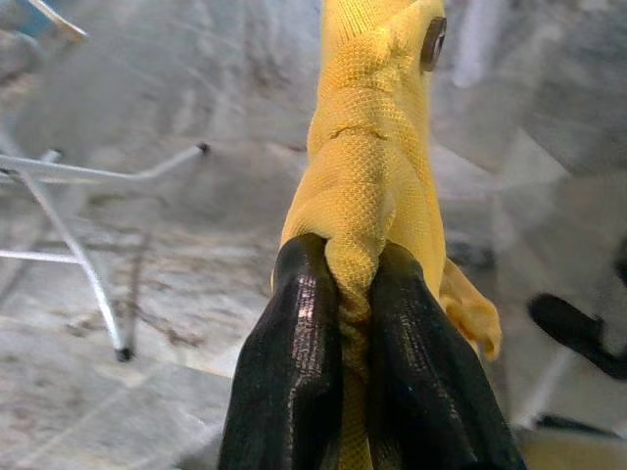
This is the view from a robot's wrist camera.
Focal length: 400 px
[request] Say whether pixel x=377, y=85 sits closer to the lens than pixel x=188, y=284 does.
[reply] Yes
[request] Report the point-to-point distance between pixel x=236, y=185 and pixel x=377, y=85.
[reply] 37.2 inches
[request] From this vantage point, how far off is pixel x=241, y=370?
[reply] 2.4 inches
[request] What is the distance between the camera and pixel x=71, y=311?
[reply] 37.8 inches
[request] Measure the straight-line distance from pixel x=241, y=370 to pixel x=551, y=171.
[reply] 39.5 inches
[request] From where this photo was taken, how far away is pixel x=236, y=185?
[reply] 40.0 inches
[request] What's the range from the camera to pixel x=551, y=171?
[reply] 35.3 inches
